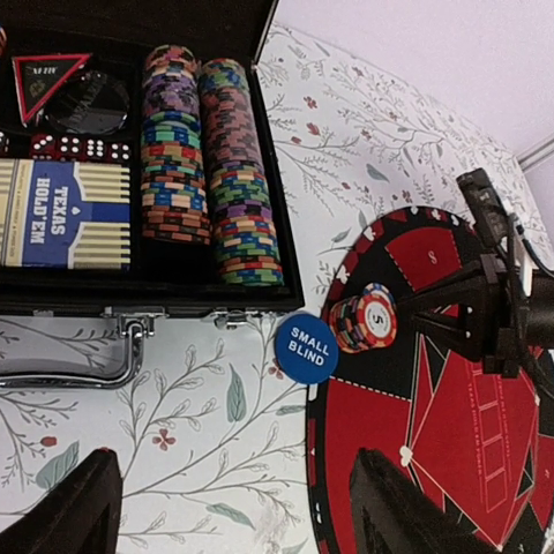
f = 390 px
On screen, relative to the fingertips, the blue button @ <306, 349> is higher.
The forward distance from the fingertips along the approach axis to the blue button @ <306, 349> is 14.7 cm.
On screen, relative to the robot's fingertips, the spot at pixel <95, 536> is lower.
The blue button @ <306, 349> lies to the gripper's right.
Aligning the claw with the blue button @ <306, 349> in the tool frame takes 4.7 cm to the right and 7.0 cm down.
